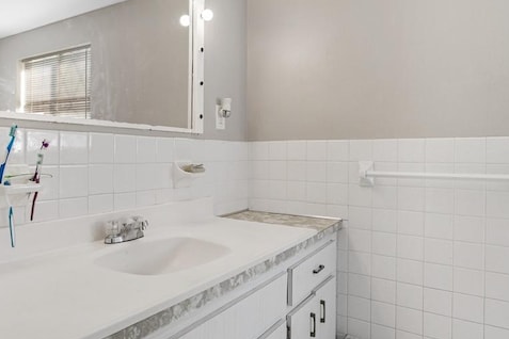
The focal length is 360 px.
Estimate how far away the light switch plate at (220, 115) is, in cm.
202.0
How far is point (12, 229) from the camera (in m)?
1.046
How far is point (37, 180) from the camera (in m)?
1.127
